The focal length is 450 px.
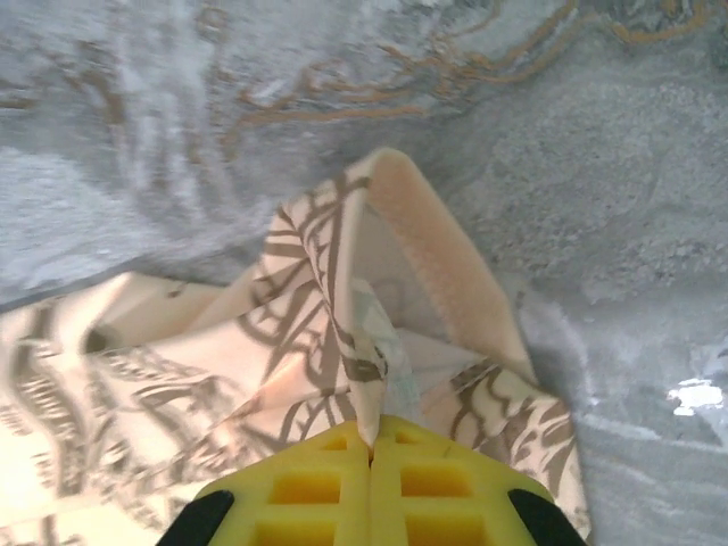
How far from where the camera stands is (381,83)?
0.395 ft

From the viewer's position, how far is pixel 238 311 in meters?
0.15

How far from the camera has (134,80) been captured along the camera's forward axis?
0.15 meters

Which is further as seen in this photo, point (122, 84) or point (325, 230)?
point (122, 84)

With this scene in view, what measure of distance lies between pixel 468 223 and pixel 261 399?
8.7cm

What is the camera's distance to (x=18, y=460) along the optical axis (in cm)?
19.8

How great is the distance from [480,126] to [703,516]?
0.392 feet

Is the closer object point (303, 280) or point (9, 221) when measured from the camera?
point (303, 280)

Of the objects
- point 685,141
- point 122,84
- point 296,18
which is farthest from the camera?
point 122,84

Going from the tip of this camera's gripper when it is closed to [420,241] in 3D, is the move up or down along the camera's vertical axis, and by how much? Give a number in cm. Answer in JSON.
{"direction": "up", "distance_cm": 4.4}

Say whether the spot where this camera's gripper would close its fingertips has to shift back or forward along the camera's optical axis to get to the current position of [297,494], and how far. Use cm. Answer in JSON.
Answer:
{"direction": "back", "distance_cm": 2.0}

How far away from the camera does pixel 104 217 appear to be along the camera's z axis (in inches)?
6.51

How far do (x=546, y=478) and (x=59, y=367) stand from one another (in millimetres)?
182

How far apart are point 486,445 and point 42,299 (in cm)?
18.4

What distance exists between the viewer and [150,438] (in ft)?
0.55

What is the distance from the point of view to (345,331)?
0.09 meters

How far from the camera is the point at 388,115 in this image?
0.12 m

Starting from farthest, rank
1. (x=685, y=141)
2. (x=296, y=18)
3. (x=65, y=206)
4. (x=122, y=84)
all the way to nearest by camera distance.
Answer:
(x=65, y=206), (x=122, y=84), (x=296, y=18), (x=685, y=141)

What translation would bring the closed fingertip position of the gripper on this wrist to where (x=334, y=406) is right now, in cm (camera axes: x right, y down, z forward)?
(-1.0, 0.5, 4.2)

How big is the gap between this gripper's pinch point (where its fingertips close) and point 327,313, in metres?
0.05

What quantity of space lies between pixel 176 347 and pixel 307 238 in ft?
0.23

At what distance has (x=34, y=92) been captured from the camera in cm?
16.3

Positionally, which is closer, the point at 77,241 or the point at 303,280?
the point at 303,280

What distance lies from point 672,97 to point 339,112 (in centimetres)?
8.2

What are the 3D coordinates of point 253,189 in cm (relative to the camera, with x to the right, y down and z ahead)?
(-3.6, -2.7, 14.1)

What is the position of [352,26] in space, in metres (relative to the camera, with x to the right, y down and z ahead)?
(-0.004, -0.067, 0.120)

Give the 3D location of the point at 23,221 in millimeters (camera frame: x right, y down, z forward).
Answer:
(-141, -22, 181)
